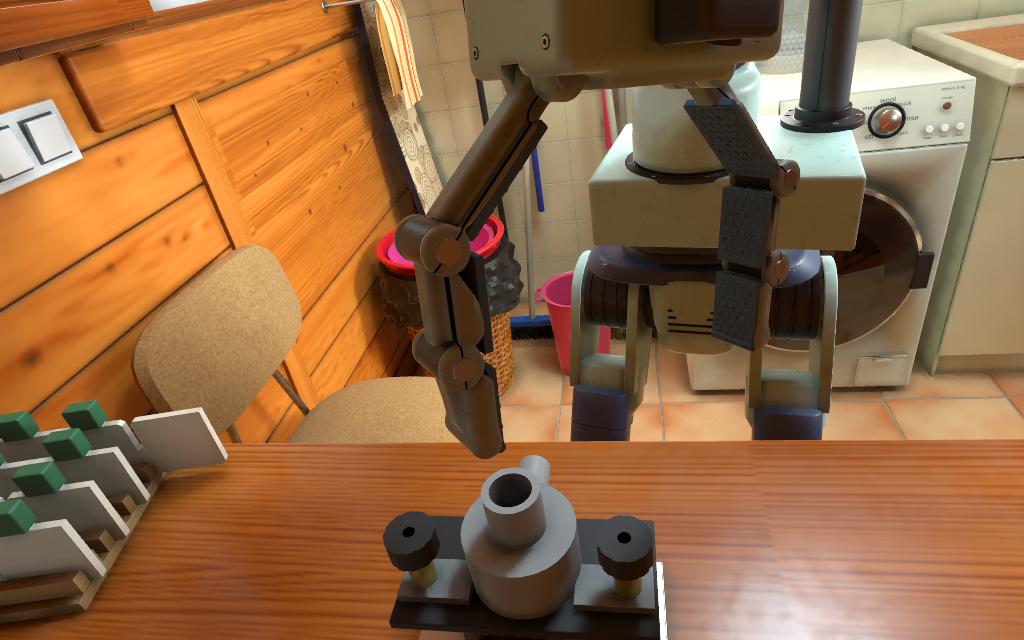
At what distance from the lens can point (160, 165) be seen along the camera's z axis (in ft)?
3.512

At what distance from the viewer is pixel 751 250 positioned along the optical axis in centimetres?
26.9

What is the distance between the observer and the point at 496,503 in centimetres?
31.6

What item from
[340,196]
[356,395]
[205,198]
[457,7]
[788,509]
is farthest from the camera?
[457,7]

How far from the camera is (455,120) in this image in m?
2.123

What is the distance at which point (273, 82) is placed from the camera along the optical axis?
1.426 metres

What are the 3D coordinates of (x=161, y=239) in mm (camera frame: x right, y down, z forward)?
(-616, -141, 1065)

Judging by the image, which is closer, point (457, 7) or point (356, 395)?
point (356, 395)

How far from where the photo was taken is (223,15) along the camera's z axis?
4.129ft

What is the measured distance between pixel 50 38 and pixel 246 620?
64.3 centimetres

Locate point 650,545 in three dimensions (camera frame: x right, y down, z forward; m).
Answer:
(0.065, 0.106, 0.286)

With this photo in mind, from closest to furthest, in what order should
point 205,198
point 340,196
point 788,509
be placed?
point 788,509 → point 205,198 → point 340,196

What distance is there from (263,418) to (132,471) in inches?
34.22

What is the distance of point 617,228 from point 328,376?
3.743ft

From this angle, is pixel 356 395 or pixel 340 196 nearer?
pixel 356 395

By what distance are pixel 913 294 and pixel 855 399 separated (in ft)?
1.136

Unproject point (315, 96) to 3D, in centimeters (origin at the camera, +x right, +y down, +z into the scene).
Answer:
(-52.0, -59.2, 160.3)

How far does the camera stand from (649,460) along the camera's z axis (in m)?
0.480

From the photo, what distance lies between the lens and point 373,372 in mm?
1888

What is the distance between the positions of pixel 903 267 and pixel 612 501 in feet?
4.568

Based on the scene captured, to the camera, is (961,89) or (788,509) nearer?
(788,509)

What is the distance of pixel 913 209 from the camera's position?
146.6cm

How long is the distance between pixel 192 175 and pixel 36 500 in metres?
0.844
